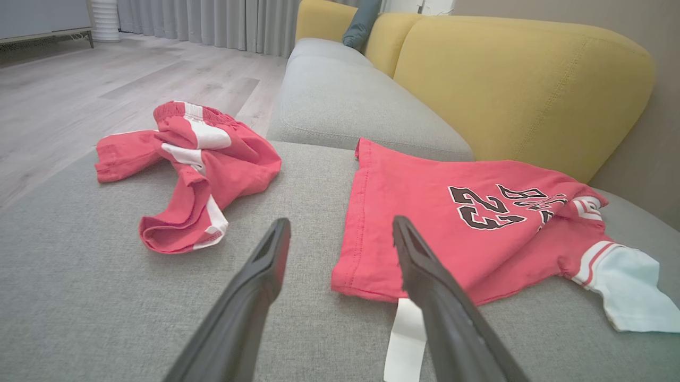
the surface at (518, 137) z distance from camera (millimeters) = 644
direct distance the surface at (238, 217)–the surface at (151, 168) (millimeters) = 144
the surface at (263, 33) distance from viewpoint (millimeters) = 3192
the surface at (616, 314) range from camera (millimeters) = 236
